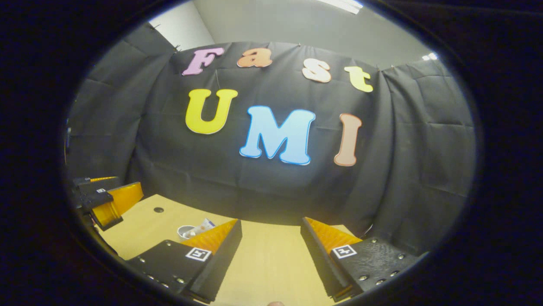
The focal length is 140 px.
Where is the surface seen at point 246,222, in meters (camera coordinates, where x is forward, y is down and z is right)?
(0.609, 0.397, -0.127)

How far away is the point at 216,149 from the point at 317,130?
53.7cm

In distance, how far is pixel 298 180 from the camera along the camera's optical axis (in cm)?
66.1

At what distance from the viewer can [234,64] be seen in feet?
2.397

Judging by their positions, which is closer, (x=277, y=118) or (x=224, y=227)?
(x=224, y=227)

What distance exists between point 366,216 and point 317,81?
0.993 metres

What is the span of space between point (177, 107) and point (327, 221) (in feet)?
3.887

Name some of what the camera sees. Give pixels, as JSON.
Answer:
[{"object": "cup", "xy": [184, 230]}]

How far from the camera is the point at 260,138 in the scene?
694 mm

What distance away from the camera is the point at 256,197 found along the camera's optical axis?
66.6cm

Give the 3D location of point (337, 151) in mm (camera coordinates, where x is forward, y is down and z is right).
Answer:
(660, -10, 340)

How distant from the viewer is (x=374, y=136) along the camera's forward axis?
0.659 metres

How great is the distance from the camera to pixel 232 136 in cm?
69.9

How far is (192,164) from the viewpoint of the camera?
0.692 m

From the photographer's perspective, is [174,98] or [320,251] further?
[174,98]

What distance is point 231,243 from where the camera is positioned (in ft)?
0.312

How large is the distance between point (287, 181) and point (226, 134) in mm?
414

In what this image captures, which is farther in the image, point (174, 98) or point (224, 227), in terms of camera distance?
point (174, 98)
